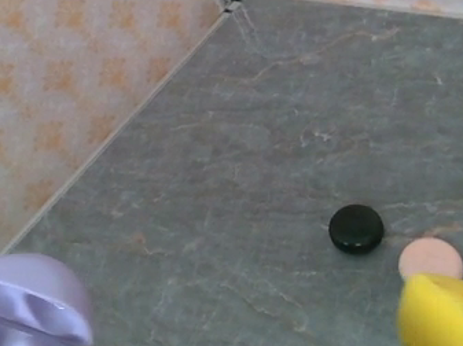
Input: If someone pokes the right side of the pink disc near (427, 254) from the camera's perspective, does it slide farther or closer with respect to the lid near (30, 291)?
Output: closer
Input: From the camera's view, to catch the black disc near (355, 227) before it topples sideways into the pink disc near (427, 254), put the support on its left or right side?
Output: right
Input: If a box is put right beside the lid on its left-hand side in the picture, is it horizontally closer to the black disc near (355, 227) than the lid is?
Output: no
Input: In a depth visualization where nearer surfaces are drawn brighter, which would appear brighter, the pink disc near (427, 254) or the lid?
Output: the lid
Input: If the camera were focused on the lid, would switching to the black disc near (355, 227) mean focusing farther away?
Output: yes
